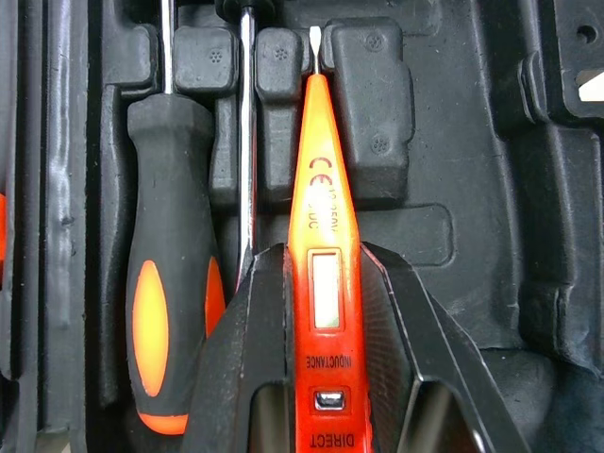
[request] Say how far the spot at <141, 83> is from the spot at <533, 406>. In cm, please.
[reply] The spot at <141, 83> and the spot at <533, 406> sit about 14.5 centimeters from each other.
[request] Please report the distance between the lens and the spot at <533, 406>. In cm, please.
[reply] The camera is separated from the spot at <533, 406> by 10.8 centimeters.
[request] depth from camera for the spot at <141, 83>
In cm, please.
[reply] The depth of the spot at <141, 83> is 10.1 centimeters.
[request] i need the depth for the spot at <558, 196>
In cm, please.
[reply] Looking through the camera, the spot at <558, 196> is about 10.1 centimeters away.
[request] Where along the depth axis is the spot at <453, 262>, counting from the camera? In cm, please.
[reply] The spot at <453, 262> sits 11.3 centimeters from the camera.
[request] Straight-line distance, the spot at <335, 32> to the spot at <185, 291>? In cm, please.
[reply] From the spot at <335, 32> to the spot at <185, 291> it is 8.0 centimeters.
